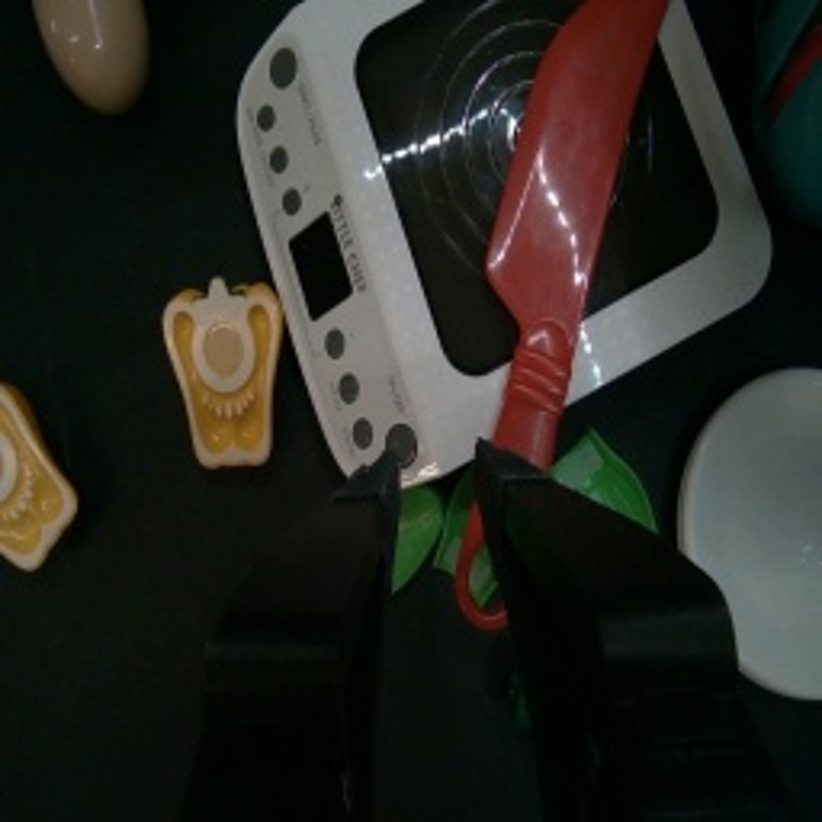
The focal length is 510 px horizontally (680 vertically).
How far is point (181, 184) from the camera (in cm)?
23.0
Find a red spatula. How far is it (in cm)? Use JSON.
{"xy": [553, 213], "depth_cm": 18.6}
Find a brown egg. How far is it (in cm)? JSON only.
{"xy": [97, 49], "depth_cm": 21.0}
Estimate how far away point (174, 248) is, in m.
0.227
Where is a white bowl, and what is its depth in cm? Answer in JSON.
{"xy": [752, 486], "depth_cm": 20.5}
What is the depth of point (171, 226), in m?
0.228
